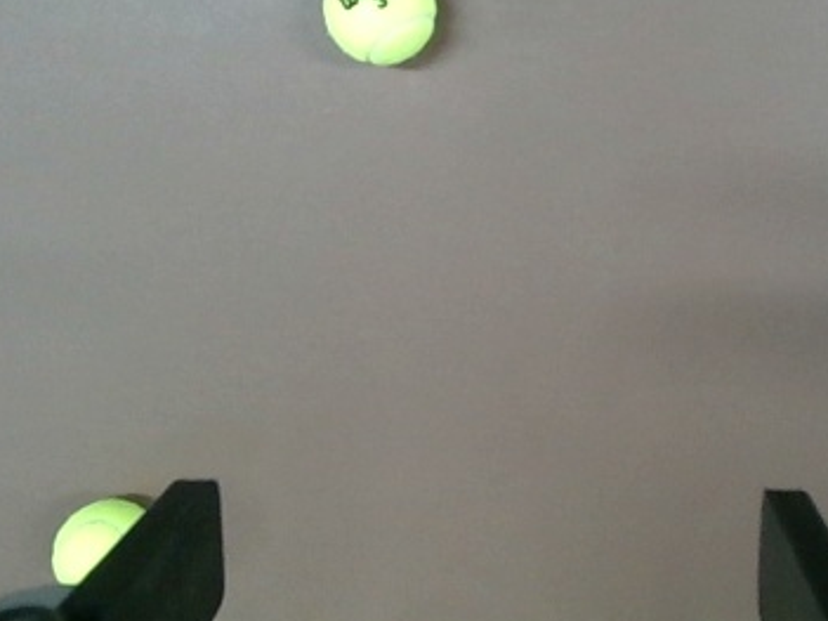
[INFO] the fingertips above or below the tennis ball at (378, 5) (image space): below
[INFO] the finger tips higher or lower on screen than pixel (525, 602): higher
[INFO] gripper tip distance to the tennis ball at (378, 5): 42.7 cm
